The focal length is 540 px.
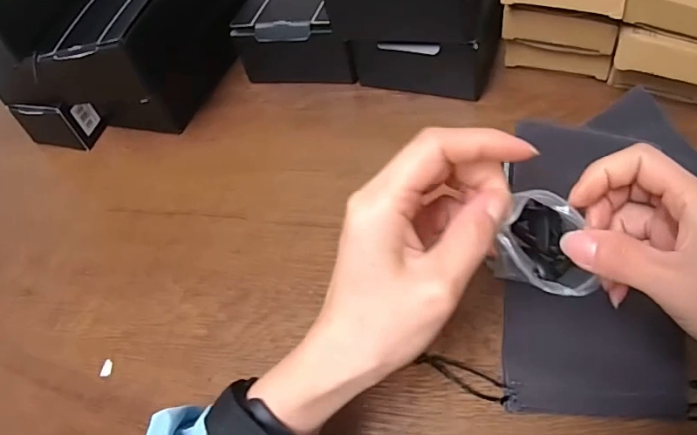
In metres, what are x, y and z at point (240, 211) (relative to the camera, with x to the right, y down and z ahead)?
(-0.080, -0.006, 0.394)

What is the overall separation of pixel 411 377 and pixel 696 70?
0.31 meters

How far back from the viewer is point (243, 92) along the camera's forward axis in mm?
468

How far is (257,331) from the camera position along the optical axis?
0.34 m

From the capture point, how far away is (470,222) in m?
0.22

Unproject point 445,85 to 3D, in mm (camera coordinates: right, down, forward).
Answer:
(74, -107, 417)

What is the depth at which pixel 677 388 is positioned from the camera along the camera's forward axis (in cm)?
26.2

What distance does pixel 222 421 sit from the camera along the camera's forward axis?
0.22m

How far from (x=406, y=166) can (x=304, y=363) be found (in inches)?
3.71

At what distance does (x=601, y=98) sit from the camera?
15.82 inches

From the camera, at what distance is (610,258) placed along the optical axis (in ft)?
0.67

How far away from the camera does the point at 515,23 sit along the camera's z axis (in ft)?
1.23

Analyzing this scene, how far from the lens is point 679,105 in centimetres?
38.2

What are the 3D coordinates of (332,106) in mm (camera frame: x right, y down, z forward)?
(-15, -92, 439)

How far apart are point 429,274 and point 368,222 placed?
32 mm
